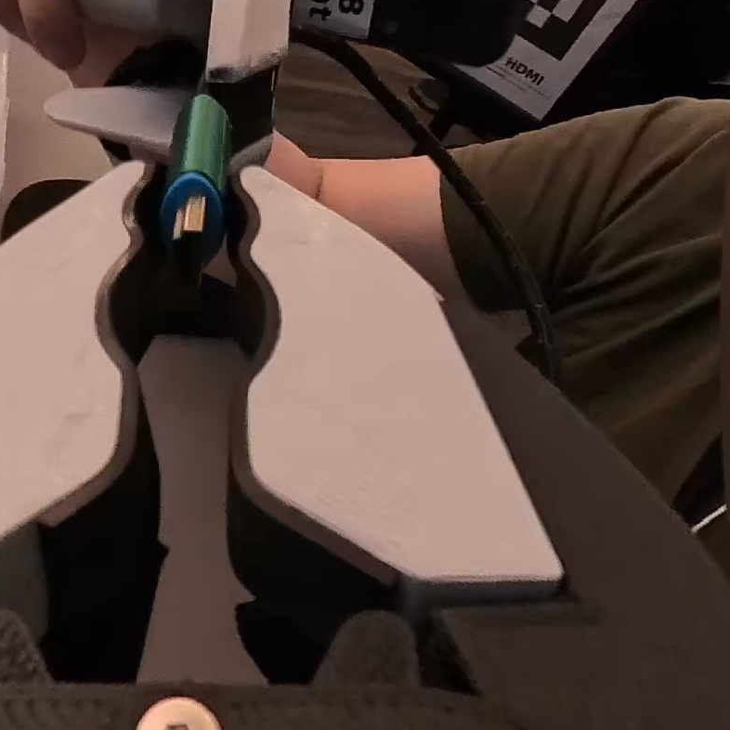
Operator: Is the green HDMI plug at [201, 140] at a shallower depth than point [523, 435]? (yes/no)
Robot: no
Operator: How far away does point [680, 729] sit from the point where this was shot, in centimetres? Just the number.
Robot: 6.6
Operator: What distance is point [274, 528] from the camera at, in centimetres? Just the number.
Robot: 7.3
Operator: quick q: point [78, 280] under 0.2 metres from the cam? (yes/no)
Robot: yes
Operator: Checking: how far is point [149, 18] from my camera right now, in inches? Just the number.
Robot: 7.9
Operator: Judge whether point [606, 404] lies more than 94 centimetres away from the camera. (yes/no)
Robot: no
